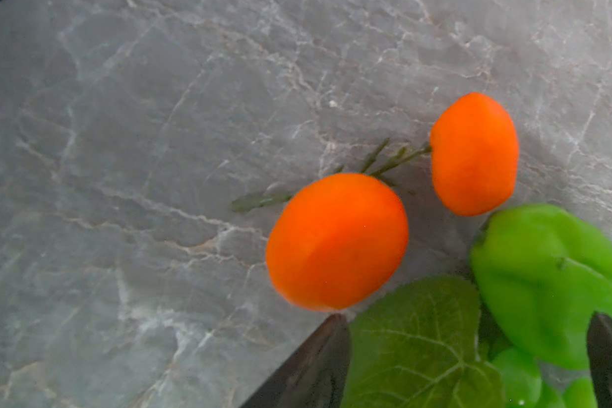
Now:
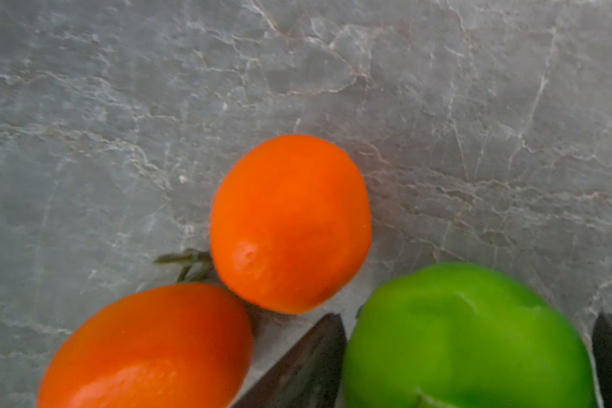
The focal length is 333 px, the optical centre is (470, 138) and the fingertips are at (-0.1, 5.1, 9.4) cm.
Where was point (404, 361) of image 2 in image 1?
[540, 243]
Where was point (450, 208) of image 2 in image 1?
[531, 178]
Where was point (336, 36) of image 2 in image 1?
[471, 40]
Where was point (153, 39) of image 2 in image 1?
out of view
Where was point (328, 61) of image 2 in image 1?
[463, 54]
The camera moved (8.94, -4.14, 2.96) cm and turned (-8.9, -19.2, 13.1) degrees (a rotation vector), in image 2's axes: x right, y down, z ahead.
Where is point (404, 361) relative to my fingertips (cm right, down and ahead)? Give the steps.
Match in image 1: (540, 243)
Lens distortion: small
Corrected for the turn = (540, 243) rotated by (8.9, 19.2, -13.1) degrees = (685, 166)
Parallax in x = 685 − 404 = 281 px
Pixels from centre = 685 − 470 = 215 px
Depth = (focal length × move right − pixels from centre × move ahead) ÷ parallax = (333 × 8.94 − 215 × 2.96) ÷ 281 = (2977.02 − 636.4) ÷ 281 = 2340.62 ÷ 281 = 8.3 cm
Right of the camera ≈ -1.7 cm
Down from the camera ≈ 5.2 cm
Offset = (right, down, depth) − fingertips = (-1.7, 5.2, 8.3) − (-0.1, 5.1, 9.4) = (-1.6, 0.1, -1.1) cm
Would closing now pinch that exact spot? yes
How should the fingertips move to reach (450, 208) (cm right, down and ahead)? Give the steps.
Match in image 1: (531, 178)
Lens distortion: small
Corrected for the turn = (531, 178) rotated by (8.9, 19.2, -13.1) degrees = (660, 97)
Parallax in x = 660 − 450 = 210 px
Pixels from centre = 660 − 470 = 190 px
Depth = (focal length × move right − pixels from centre × move ahead) ÷ parallax = (333 × 8.94 − 190 × 2.96) ÷ 210 = (2977.02 − 562.4) ÷ 210 = 2414.62 ÷ 210 = 11.5 cm
Right of the camera ≈ -0.7 cm
Down from the camera ≈ 2.2 cm
Offset = (right, down, depth) − fingertips = (-0.7, 2.2, 11.5) − (-0.1, 5.1, 9.4) = (-0.6, -2.9, 2.1) cm
Would closing now pinch that exact spot? no
